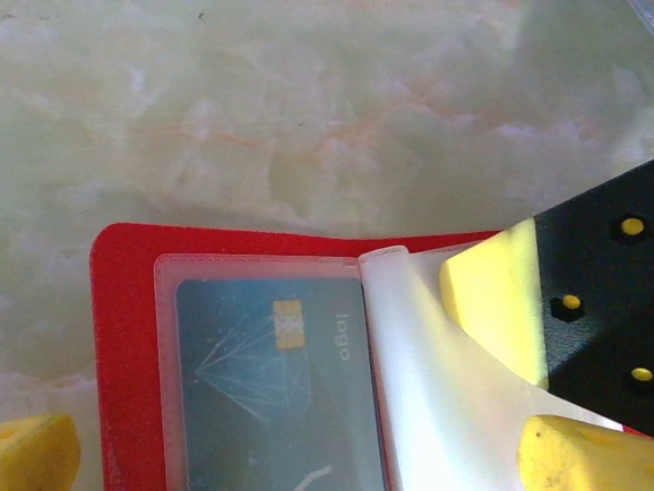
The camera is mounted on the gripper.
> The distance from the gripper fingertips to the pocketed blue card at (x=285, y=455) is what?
1.2 centimeters
